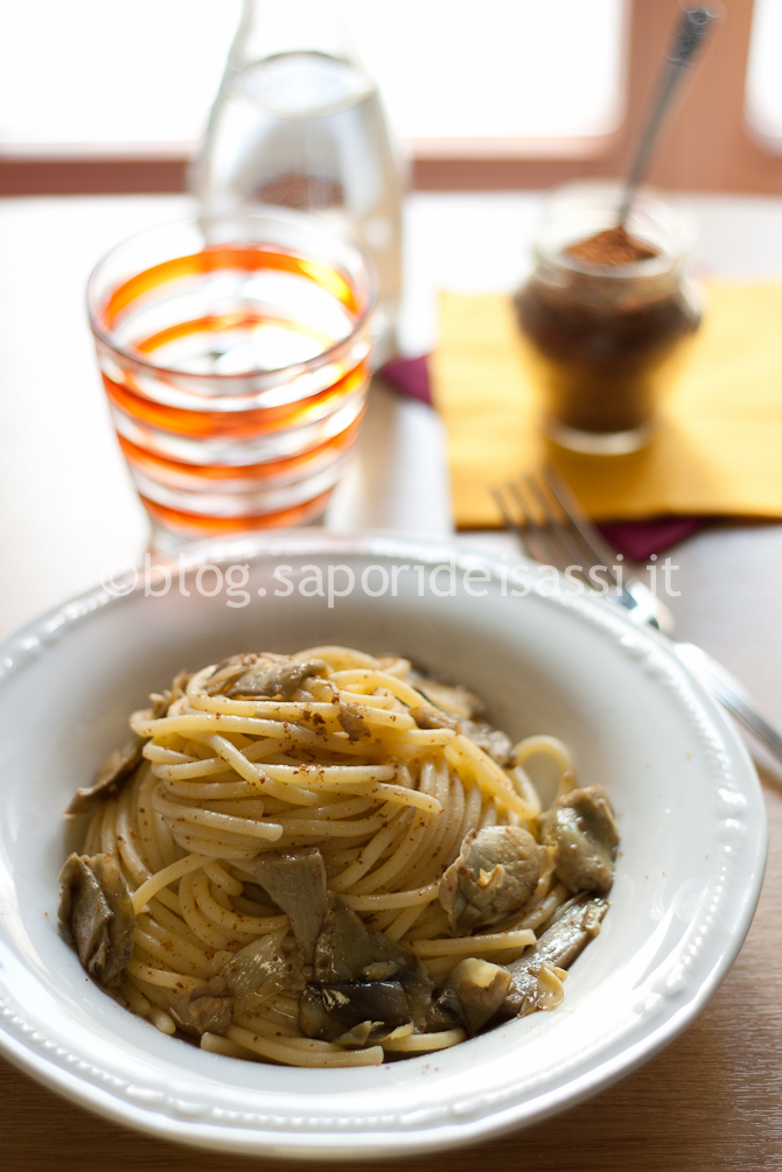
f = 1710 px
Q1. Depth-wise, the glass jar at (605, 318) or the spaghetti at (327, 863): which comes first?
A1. The spaghetti

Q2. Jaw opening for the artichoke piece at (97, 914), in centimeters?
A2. 2.0 centimeters

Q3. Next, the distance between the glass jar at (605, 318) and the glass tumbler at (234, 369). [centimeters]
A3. 13.5 centimeters

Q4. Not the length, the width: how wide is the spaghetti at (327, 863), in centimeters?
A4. 14.7 centimeters

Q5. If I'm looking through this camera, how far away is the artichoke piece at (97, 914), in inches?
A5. 17.7 inches

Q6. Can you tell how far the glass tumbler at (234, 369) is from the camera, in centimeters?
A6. 62.2 centimeters

